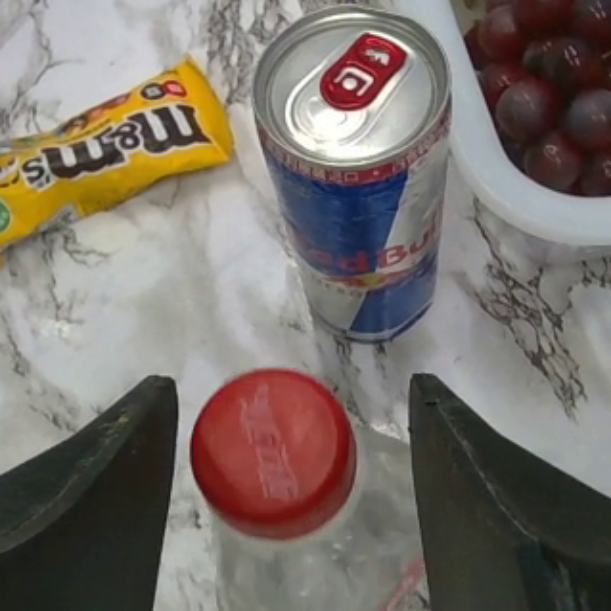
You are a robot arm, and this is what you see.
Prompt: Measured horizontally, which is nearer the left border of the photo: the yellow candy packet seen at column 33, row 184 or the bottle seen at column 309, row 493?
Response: the yellow candy packet

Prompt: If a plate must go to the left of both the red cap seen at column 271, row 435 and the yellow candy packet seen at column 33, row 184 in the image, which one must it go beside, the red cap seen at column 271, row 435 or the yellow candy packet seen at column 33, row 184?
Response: the yellow candy packet

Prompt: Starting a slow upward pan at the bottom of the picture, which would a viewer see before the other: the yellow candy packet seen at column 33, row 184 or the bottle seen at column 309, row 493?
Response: the bottle

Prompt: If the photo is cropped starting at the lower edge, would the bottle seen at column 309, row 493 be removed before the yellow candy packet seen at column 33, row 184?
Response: yes

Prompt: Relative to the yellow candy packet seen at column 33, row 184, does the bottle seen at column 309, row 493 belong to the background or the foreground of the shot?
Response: the foreground

